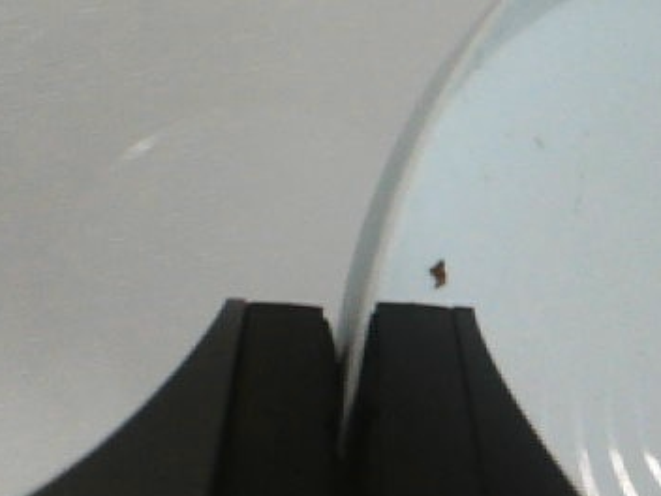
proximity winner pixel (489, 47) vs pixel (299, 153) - Pixel (489, 47)
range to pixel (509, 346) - 6 inches
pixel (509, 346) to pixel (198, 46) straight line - 5 inches
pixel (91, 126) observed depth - 9 inches
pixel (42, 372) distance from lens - 9 inches
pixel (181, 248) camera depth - 10 inches
